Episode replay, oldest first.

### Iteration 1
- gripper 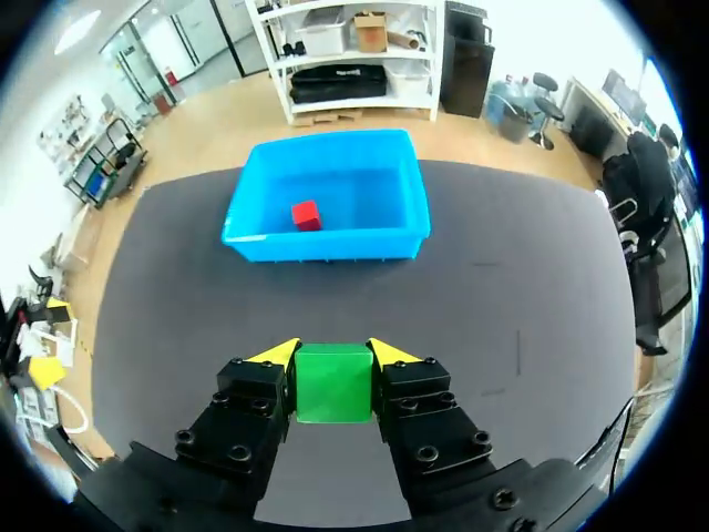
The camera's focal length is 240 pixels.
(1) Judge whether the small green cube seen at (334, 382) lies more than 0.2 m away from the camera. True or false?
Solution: false
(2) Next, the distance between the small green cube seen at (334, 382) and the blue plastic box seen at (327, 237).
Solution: 0.156 m or so.
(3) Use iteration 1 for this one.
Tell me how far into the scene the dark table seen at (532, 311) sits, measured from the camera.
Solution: The depth is 0.224 m.
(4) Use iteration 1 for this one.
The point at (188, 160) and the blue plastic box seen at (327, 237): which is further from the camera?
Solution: The point at (188, 160), it's more distant.

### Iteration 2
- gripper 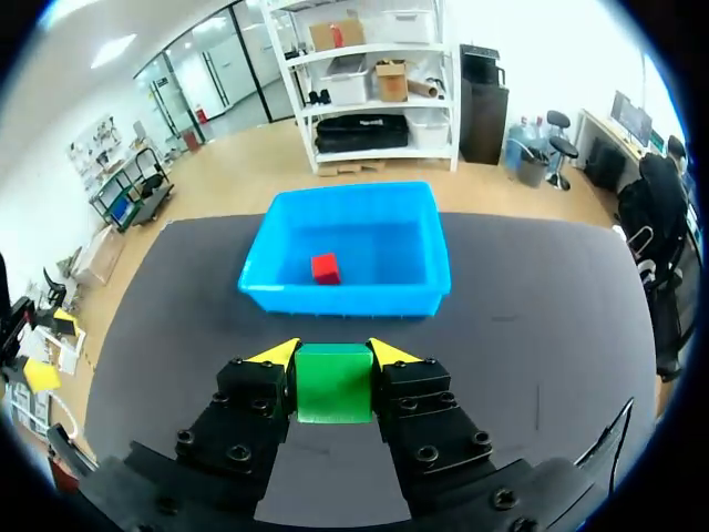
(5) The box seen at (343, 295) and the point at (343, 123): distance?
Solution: 1.759 m
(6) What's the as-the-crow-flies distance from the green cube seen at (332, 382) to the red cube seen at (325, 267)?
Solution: ~0.209 m
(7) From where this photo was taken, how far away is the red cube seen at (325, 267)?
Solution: Looks like 0.291 m.
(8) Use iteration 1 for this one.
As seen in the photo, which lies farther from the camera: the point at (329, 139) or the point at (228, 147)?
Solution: The farther one is the point at (228, 147).
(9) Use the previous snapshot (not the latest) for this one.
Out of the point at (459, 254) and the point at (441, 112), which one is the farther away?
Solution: The farther one is the point at (441, 112).

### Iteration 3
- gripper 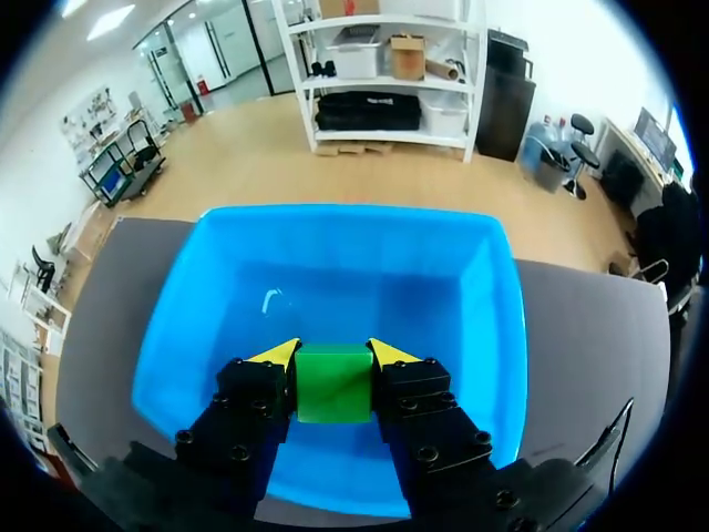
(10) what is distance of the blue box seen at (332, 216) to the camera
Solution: The camera is 0.146 m from the blue box seen at (332, 216).
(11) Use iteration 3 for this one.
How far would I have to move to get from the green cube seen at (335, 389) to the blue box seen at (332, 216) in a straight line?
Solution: 0.100 m

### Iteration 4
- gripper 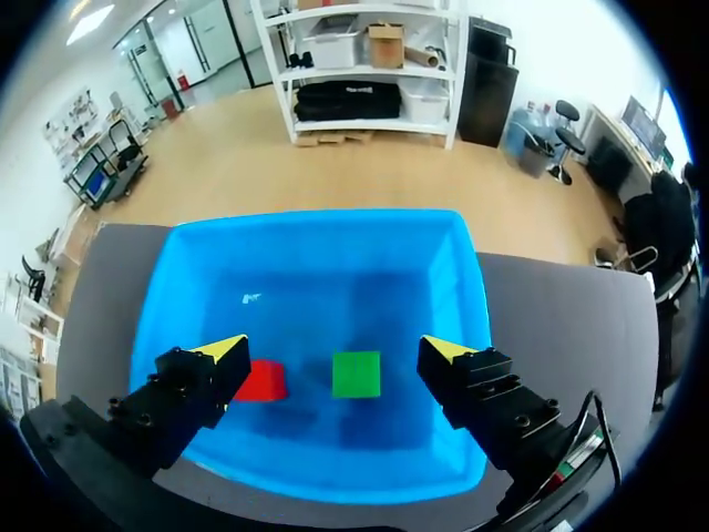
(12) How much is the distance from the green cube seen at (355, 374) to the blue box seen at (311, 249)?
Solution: The distance is about 0.093 m.
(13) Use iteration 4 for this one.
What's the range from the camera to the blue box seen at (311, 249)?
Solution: That's 0.173 m.
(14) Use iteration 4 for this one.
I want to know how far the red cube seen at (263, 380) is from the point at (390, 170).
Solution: Looks like 1.341 m.
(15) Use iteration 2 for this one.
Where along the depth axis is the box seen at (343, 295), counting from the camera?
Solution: It's roughly 0.227 m from the lens.
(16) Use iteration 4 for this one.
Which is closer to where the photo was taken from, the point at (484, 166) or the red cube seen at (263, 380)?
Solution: That's the red cube seen at (263, 380).
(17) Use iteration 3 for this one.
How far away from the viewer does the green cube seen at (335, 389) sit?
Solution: 0.087 m, roughly.
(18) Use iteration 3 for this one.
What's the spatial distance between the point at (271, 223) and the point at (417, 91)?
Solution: ~1.733 m
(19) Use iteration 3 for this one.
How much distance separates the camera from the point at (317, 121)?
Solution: Around 1.432 m.
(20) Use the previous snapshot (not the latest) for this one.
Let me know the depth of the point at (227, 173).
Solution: The camera is 1.629 m from the point at (227, 173).
